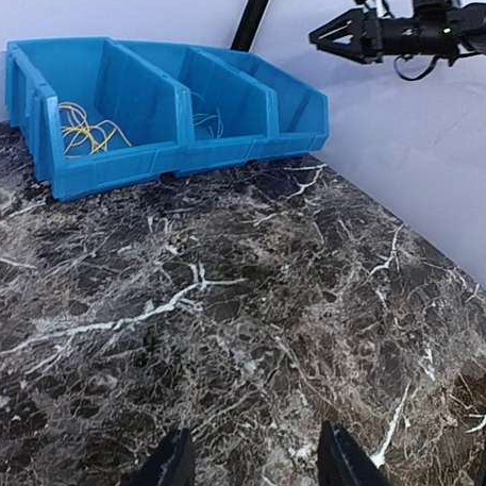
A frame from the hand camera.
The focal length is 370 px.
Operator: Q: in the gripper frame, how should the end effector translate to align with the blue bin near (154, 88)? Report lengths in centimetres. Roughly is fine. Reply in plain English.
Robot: 11 cm to the left and 10 cm up, then it's aligned.
